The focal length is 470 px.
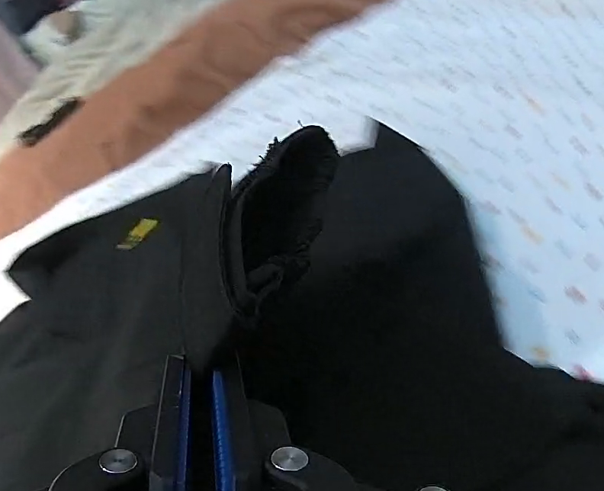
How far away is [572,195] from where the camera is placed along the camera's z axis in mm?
269

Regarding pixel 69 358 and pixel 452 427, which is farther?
pixel 69 358

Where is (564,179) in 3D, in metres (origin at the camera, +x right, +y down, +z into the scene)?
(0.180, -0.043, 0.280)

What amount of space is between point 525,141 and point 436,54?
16.0cm

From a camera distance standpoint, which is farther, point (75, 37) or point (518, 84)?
point (75, 37)

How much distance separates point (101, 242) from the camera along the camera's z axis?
0.441 meters

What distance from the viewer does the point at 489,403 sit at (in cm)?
16.5

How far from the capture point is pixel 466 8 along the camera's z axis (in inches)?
18.03

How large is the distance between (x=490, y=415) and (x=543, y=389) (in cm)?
2.4

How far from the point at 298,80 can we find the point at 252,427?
465mm

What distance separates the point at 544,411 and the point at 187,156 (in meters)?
0.437

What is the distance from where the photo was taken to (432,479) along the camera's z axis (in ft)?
0.505

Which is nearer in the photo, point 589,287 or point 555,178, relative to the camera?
point 589,287

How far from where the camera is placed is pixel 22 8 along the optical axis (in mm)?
1465

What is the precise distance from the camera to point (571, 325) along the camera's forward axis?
0.216 m

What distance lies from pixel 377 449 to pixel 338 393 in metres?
0.031

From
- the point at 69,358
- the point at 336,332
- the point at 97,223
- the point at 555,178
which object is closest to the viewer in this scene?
the point at 336,332

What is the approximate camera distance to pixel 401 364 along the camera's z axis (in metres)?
0.192

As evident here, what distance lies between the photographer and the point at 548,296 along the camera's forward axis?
235 mm

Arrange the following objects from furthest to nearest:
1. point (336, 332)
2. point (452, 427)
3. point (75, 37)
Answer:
point (75, 37), point (336, 332), point (452, 427)

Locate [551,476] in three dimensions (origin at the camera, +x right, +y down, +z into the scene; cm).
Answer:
(9.5, 8.0, 13.8)

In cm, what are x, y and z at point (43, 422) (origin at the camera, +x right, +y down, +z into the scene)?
(-18.8, 13.5, 29.6)

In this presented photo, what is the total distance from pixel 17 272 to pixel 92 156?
19.2 centimetres
